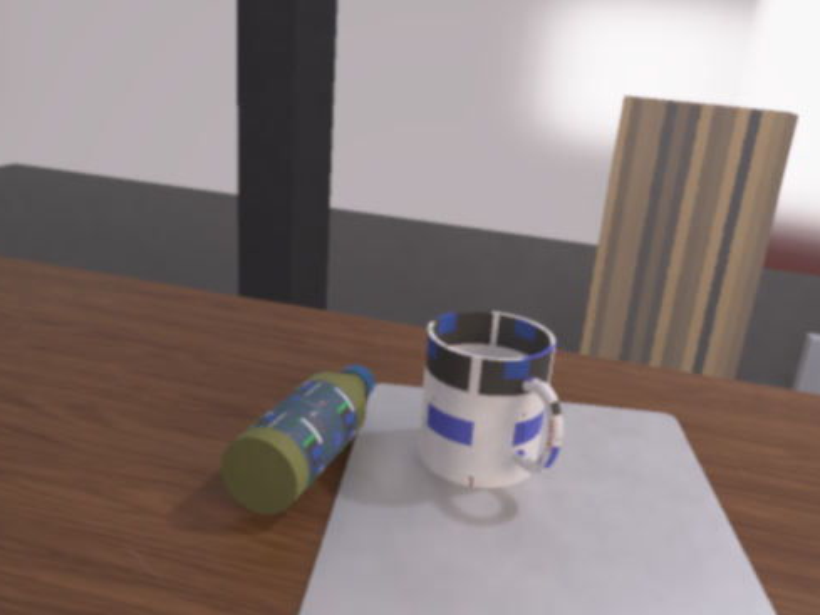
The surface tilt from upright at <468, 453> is 1 deg.
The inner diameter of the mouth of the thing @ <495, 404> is 88 mm.
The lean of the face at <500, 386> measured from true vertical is 0 deg.
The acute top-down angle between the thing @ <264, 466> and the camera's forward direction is 19 deg.
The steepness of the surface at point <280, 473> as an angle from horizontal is 90 deg.
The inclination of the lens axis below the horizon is 20 deg.
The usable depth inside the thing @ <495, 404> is 97 mm.
